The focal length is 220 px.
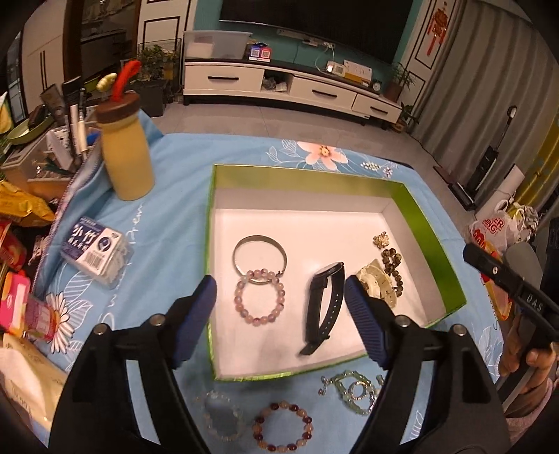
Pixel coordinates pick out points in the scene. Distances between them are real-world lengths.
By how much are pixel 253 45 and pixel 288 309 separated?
1.75 meters

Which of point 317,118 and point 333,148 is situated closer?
point 333,148

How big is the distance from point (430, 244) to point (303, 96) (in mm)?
1705

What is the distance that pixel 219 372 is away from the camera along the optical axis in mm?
155

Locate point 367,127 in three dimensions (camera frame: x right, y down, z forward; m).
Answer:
(0.900, -0.966, 1.920)

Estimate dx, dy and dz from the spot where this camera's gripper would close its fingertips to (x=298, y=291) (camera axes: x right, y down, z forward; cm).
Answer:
(2.1, 4.3, 9.7)

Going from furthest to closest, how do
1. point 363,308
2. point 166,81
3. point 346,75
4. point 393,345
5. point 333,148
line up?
1. point 346,75
2. point 166,81
3. point 333,148
4. point 363,308
5. point 393,345

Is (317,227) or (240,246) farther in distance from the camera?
(317,227)

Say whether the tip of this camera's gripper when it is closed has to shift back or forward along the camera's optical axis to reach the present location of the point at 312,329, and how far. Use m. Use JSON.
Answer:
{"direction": "forward", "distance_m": 0.060}

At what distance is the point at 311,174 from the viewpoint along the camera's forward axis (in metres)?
0.25

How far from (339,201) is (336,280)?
12.1 centimetres

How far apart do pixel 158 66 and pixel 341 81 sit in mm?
1515

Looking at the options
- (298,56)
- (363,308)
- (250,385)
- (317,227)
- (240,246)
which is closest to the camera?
(363,308)

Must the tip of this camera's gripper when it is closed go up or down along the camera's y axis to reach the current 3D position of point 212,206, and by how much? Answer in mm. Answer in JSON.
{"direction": "up", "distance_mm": 50}

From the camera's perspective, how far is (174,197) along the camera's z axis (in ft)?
0.89

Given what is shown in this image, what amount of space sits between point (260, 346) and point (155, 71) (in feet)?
6.26

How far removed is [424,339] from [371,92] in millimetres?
2130

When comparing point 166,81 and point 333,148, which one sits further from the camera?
point 166,81

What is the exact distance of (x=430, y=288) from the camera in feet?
0.75

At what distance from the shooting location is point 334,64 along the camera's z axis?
5.084 ft

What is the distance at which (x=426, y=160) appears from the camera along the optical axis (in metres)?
1.83

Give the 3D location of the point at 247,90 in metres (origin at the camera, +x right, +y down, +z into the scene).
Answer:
(-0.249, -1.021, 1.439)

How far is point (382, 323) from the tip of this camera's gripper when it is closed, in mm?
73

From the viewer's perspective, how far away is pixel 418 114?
2037 mm

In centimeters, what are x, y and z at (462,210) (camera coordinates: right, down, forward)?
(162.6, -9.9, 139.7)

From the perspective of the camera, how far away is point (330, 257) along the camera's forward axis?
265 mm

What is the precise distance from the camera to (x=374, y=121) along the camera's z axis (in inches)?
77.90
